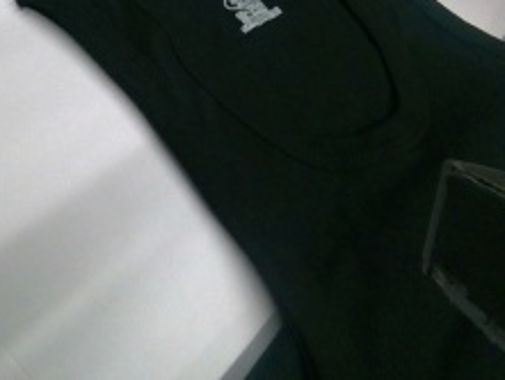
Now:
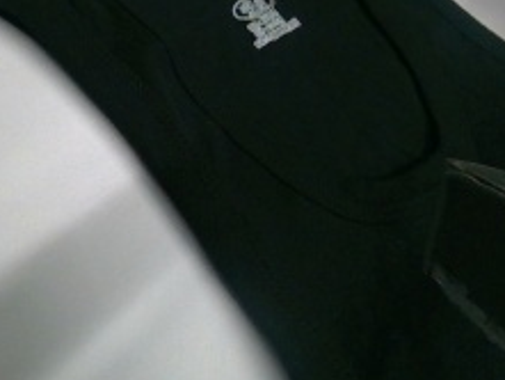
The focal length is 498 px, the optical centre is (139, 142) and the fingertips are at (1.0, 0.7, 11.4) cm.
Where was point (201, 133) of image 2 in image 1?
[196, 100]
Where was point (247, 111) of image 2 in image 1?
[235, 83]
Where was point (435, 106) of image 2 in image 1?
[397, 78]
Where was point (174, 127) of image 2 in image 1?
[175, 96]
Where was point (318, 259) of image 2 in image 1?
[290, 198]
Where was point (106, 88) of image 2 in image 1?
[121, 67]
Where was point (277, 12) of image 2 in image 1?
[262, 2]
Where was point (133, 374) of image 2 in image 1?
[136, 287]
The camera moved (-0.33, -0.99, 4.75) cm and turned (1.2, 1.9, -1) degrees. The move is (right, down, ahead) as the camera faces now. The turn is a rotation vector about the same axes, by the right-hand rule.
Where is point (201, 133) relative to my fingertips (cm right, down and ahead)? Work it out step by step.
Match in image 1: (196, 100)
Lens distortion: small, but the point shifts too little to triangulate reliably
Estimated depth ≈ 17.3 cm
Right of the camera = (x − centre x) × depth / focal length = (201 − 139) × 17.3 / 498 = 2.2 cm
Down from the camera = (y − centre y) × depth / focal length = (133 − 142) × 17.3 / 498 = -0.3 cm
Offset = (right, down, depth) − fingertips = (2.2, -0.3, 17.3) − (1.0, 0.7, 11.4) = (1.2, -1.0, 5.9) cm
Would the fingertips close on that exact spot? no
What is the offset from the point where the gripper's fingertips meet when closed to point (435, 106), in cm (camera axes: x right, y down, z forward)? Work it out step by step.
Match in image 1: (397, 78)
Lens distortion: small
Corrected for the turn = (397, 78) rotated by (-1.2, -1.9, 1) degrees = (377, 94)
Disparity in x = 377 − 435 = -58 px
Pixels from centre = 377 − 139 = 238 px
Depth = (focal length × move right − pixels from centre × move ahead) / disparity = (498 × (-0.33) − 238 × 4.75) / (-58) = (-164.34 − 1130.5) / (-58) = -1294.84 / (-58) = 22.3 cm
Right of the camera = (x − centre x) × depth / focal length = (435 − 139) × 22.3 / 498 = 13.3 cm
Down from the camera = (y − centre y) × depth / focal length = (106 − 142) × 22.3 / 498 = -1.6 cm
Offset = (right, down, depth) − fingertips = (13.3, -1.6, 22.3) − (1.0, 0.7, 11.4) = (12.3, -2.3, 10.9) cm
Would the fingertips close on that exact spot? no
